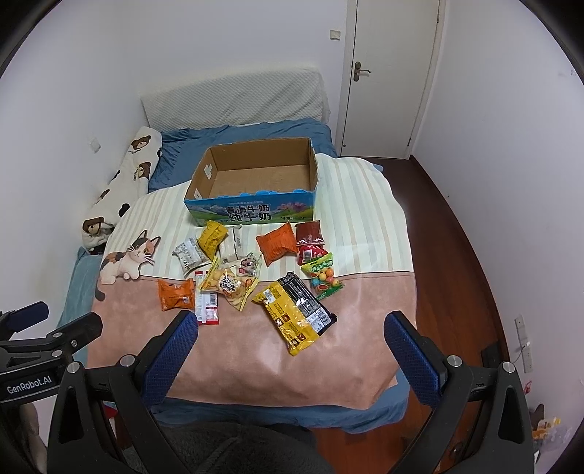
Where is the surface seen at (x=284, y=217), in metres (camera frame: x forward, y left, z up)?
(0.508, 0.021, 0.066)

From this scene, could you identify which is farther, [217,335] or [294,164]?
[294,164]

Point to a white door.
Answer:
(387,73)

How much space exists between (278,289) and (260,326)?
8.1 cm

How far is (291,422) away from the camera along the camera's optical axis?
1.553 ft

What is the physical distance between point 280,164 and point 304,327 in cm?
45.1

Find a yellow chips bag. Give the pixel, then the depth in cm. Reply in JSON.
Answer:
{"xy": [232, 286], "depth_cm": 43.5}

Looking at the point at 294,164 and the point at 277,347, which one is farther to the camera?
the point at 294,164

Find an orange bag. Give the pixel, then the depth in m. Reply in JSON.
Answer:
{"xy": [176, 294], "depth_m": 0.425}

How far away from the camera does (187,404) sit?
451 mm

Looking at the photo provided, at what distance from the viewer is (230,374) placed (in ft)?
1.206

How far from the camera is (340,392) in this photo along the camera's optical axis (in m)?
0.339

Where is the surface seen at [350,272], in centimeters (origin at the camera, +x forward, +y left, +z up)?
(43.3, -11.3, -5.1)

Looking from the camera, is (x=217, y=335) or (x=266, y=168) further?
(x=266, y=168)

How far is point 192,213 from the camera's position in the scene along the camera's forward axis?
19.09 inches

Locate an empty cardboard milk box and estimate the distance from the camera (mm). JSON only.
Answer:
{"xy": [252, 213], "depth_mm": 495}

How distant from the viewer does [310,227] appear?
49.2 centimetres

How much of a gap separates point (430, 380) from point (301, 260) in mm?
400

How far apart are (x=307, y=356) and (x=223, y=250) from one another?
0.934 feet

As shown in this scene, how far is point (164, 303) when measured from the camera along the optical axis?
16.40 inches

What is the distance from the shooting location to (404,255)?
432 mm
